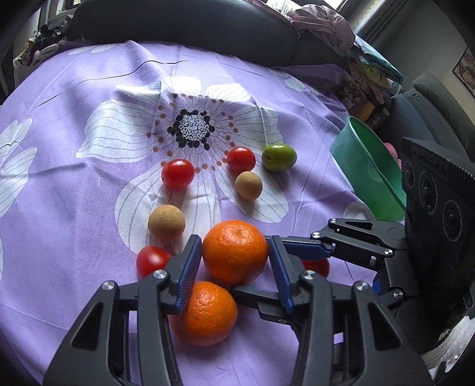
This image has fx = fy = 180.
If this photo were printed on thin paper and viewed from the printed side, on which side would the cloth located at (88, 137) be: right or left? left
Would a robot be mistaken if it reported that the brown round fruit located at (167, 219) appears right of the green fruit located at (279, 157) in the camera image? yes
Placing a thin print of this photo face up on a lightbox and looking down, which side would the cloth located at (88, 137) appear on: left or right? left
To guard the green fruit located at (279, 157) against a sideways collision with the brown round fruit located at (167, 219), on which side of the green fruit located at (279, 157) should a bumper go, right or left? left
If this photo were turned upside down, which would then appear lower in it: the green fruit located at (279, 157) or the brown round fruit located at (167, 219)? the green fruit
